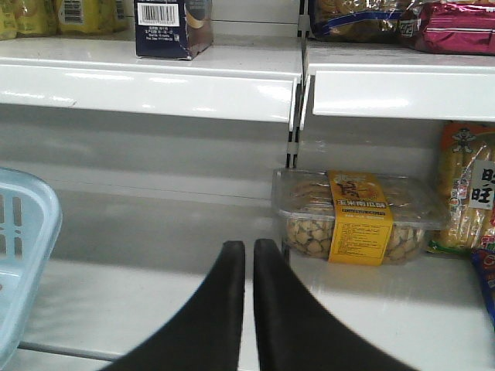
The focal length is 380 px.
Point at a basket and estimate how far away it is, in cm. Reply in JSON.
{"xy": [27, 247], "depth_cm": 37.8}
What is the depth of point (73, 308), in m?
0.46
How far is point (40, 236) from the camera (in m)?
0.35
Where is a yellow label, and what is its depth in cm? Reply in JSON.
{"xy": [356, 217], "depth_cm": 49.6}
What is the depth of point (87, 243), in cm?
58.8
